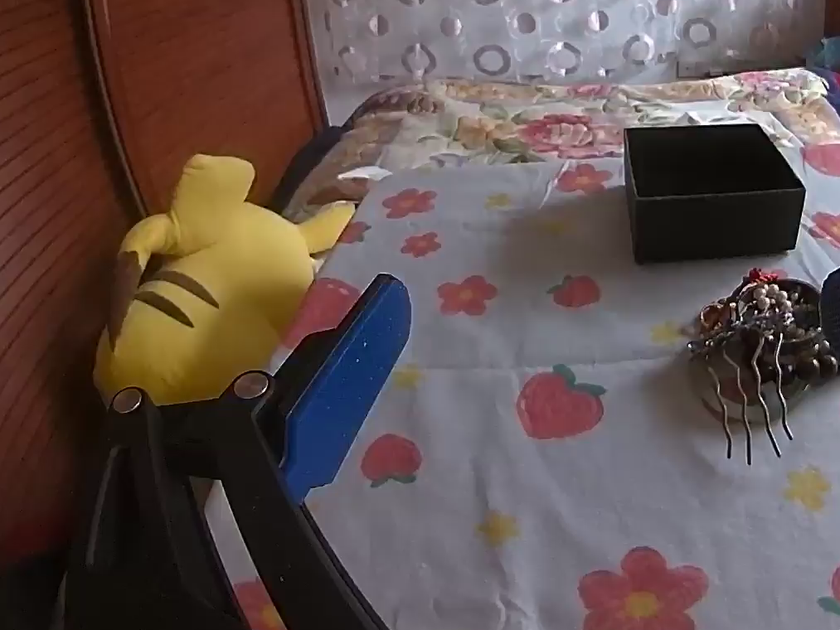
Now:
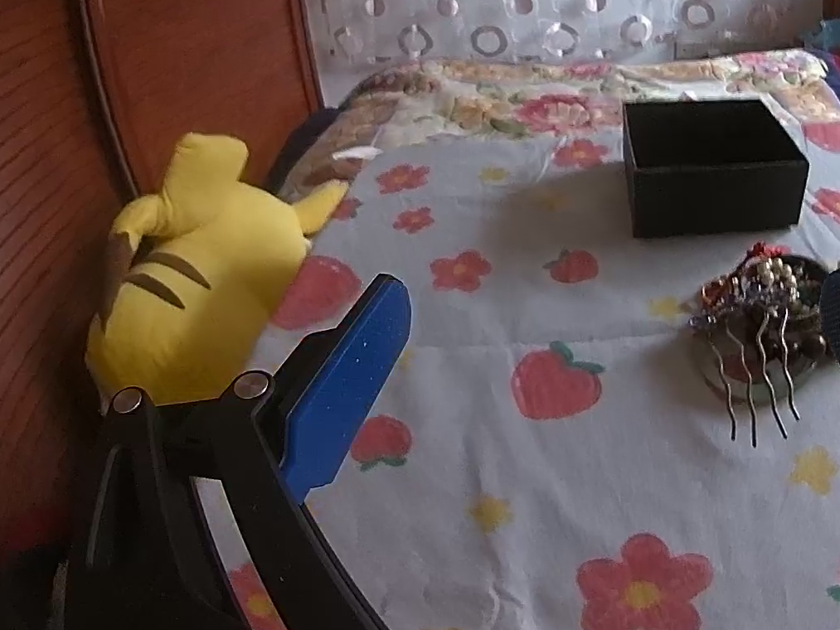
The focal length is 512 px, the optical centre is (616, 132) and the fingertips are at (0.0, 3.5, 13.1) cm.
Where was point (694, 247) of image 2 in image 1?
[693, 272]
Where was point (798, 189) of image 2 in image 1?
[794, 215]
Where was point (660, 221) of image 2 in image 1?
[660, 246]
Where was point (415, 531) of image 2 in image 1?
[425, 546]
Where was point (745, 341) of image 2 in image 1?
[741, 364]
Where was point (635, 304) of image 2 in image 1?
[636, 328]
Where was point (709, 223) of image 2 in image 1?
[708, 248]
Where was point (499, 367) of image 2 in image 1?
[505, 389]
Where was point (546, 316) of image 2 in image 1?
[550, 340]
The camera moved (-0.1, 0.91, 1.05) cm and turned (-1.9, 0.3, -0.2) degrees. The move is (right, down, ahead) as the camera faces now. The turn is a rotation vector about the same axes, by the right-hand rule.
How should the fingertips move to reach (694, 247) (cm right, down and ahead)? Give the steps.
In image 1: (693, 272)
Lens distortion: small
With the camera's turn undone = (693, 272) rotated by (1.9, -0.3, 0.2) degrees = (689, 254)
Parallax in y = 254 − 247 = 7 px, too small to triangulate
Depth ≈ 35.5 cm
Right of the camera ≈ 5.6 cm
Down from the camera ≈ 8.2 cm
Offset = (right, down, depth) − fingertips = (5.6, 8.2, 35.5) − (0.0, 3.5, 13.1) = (5.6, 4.7, 22.4) cm
Would the fingertips close on that exact spot? no
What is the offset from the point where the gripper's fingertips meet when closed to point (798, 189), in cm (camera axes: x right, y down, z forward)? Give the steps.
In image 1: (794, 215)
Lens distortion: small
With the camera's turn undone = (794, 215) rotated by (1.9, -0.3, 0.2) degrees = (790, 198)
Parallax in y = 198 − 189 = 9 px, too small to triangulate
Depth ≈ 35.3 cm
Right of the camera ≈ 13.2 cm
Down from the camera ≈ 4.2 cm
Offset = (right, down, depth) − fingertips = (13.2, 4.2, 35.3) − (0.0, 3.5, 13.1) = (13.2, 0.7, 22.2) cm
Would the fingertips close on that exact spot? no
